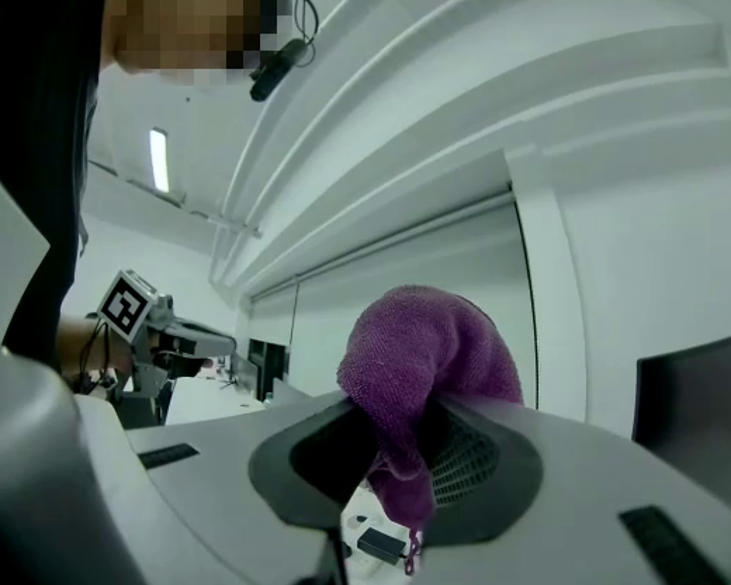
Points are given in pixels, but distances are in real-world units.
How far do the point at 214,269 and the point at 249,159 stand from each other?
2.31m

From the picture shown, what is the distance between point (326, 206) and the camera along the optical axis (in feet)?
3.92

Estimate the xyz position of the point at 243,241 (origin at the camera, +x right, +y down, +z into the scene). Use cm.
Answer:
(-107.2, -42.9, 174.6)

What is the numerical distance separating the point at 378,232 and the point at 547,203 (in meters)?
0.78

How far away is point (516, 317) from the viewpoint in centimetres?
56.0

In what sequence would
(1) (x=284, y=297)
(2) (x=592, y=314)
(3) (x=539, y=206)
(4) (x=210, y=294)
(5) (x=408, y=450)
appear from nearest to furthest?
(5) (x=408, y=450) < (2) (x=592, y=314) < (3) (x=539, y=206) < (1) (x=284, y=297) < (4) (x=210, y=294)

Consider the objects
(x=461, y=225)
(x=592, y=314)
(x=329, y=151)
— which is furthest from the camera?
(x=329, y=151)

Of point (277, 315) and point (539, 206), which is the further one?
point (277, 315)

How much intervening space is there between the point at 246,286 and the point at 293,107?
2496 mm

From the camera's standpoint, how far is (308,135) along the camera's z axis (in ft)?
2.42

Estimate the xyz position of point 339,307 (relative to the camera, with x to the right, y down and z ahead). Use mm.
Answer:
(-158, 90, 1298)

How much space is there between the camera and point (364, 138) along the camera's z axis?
0.88 m

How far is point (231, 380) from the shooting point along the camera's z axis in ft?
6.01

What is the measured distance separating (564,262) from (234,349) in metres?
0.64

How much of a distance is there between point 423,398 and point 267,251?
2.04 meters

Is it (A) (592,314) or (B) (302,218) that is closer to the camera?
(A) (592,314)

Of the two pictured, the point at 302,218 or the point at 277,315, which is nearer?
the point at 302,218

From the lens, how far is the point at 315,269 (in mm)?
1604

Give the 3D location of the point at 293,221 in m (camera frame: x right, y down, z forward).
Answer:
(-0.500, -0.473, 1.387)

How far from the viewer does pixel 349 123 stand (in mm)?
807

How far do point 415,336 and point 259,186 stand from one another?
1485mm

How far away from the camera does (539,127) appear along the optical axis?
393 mm

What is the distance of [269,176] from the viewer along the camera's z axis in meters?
1.13
